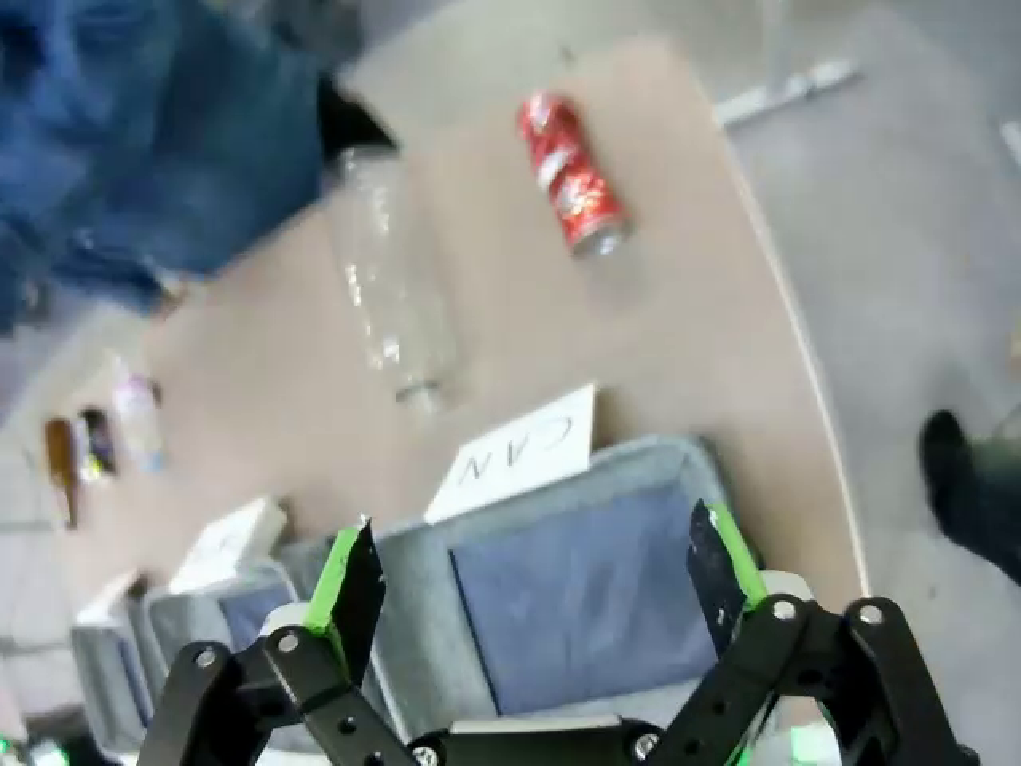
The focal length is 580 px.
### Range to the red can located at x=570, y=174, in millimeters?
433 mm

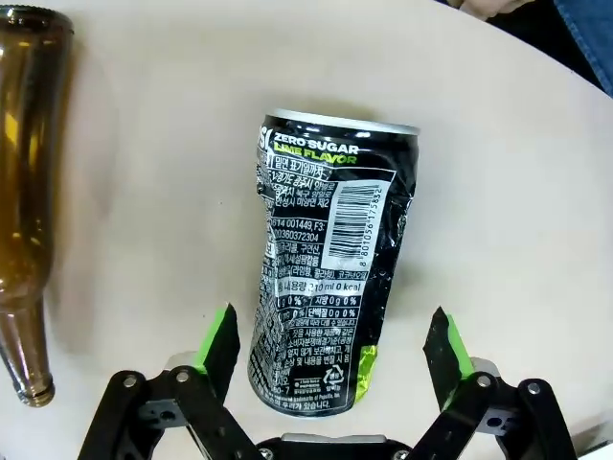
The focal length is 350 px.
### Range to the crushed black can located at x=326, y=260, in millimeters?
105 mm

